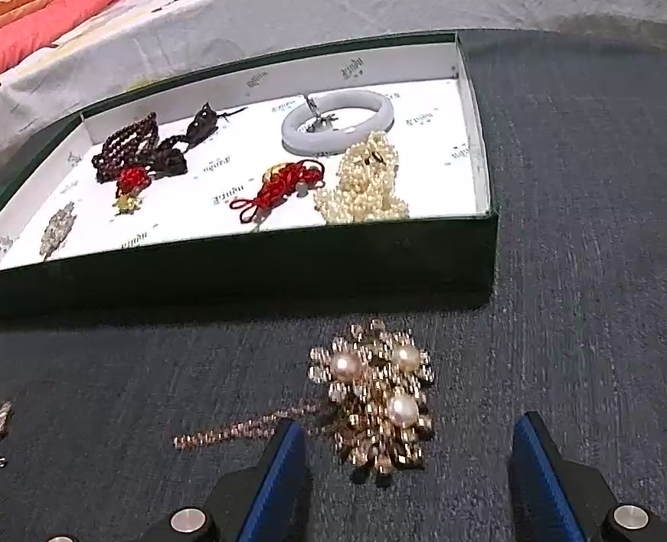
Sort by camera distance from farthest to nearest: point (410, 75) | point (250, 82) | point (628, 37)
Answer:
point (628, 37) > point (250, 82) > point (410, 75)

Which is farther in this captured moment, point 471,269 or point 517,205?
point 517,205

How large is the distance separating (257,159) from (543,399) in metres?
0.208

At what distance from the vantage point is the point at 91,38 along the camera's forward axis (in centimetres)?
64.5

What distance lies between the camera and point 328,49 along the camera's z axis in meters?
0.308

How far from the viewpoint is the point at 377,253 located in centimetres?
15.7

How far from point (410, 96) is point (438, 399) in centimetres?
21.7

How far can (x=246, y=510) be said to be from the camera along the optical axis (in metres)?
0.080

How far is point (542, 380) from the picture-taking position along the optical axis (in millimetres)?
133

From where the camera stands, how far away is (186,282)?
18.2 centimetres

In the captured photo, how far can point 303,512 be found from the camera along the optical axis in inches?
4.79

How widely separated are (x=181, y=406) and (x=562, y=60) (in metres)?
0.377

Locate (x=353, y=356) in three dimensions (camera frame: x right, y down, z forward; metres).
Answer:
(0.006, 0.025, 0.136)

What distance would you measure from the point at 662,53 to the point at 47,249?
548 mm

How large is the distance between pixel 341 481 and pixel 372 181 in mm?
134

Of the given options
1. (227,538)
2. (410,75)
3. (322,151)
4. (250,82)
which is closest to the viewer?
(227,538)

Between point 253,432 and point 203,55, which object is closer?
point 253,432

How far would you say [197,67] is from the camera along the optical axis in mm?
530

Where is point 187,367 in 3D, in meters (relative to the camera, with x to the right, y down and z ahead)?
(-0.057, 0.035, 0.172)

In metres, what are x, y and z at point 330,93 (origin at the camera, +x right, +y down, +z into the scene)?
(-0.005, -0.128, 0.322)

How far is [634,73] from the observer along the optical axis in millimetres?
305

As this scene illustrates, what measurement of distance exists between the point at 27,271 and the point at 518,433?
217 millimetres

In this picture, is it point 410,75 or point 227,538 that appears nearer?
point 227,538
